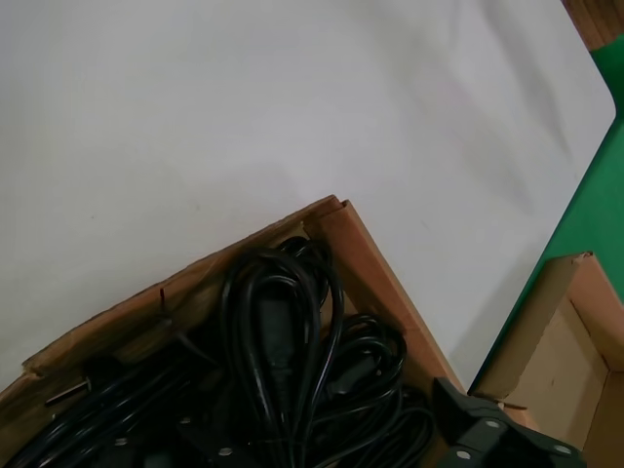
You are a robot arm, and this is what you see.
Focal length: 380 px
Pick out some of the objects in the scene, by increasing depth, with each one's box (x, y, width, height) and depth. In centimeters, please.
- cardboard box: [0, 196, 459, 270], 19.6 cm
- cardboard box: [475, 254, 149, 214], 44.1 cm

